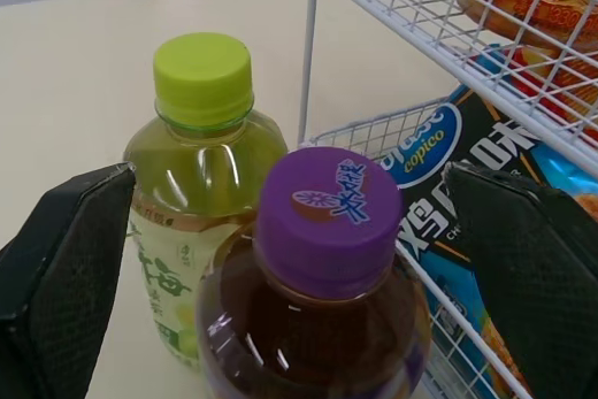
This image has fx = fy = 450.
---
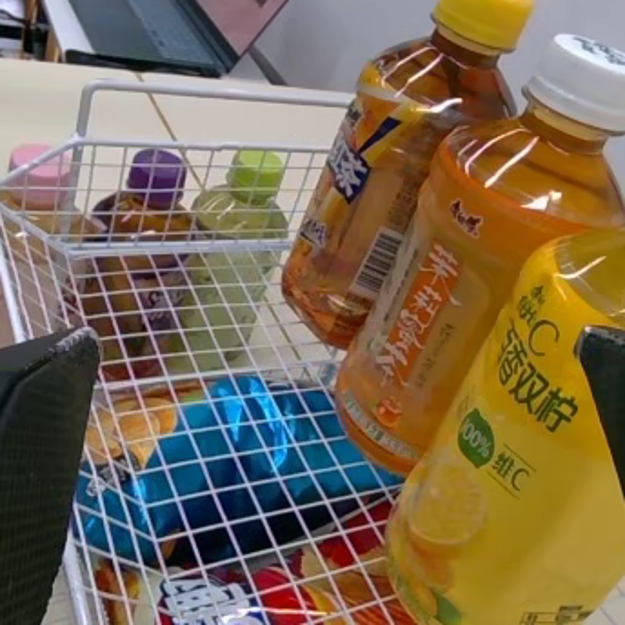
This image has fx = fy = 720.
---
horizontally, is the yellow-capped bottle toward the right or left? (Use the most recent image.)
right
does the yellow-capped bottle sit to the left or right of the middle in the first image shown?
left
